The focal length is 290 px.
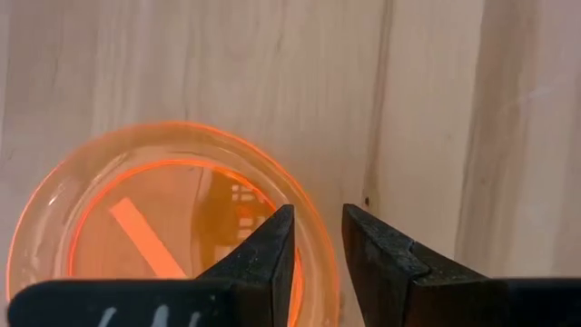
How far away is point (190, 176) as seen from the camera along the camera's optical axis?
0.148 metres

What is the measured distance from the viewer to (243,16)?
14.7 cm

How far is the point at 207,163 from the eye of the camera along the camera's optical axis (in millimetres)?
148

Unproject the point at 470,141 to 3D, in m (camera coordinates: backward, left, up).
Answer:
(-0.146, -0.089, 0.012)

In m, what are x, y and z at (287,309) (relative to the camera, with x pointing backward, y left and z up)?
(-0.081, 0.001, -0.039)

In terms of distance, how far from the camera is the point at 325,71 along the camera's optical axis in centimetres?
14.7

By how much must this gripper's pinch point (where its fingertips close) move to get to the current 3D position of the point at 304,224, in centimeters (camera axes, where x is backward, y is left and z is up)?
(-3.8, 0.4, -1.0)

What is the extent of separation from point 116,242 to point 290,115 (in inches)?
4.40

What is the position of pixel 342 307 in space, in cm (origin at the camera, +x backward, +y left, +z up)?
(-14.9, -2.5, -7.2)

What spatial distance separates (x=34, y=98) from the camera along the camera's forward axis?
0.151 metres

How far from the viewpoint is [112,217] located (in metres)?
0.151

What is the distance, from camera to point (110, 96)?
0.150 meters

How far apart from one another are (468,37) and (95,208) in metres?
0.208

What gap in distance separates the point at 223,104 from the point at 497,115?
137mm

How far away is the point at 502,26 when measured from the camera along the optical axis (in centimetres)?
14.4

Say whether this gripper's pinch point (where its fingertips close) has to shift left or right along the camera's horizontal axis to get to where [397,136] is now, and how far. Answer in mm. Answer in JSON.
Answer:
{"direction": "right", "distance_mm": 42}

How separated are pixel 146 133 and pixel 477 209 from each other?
0.172 metres

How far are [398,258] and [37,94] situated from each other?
0.187 metres

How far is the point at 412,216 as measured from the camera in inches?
5.82

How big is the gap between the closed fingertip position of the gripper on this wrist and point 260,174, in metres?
0.048

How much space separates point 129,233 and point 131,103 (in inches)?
2.65

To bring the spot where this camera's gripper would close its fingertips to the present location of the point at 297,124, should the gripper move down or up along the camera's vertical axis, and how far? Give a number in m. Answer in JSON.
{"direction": "up", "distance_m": 0.040}
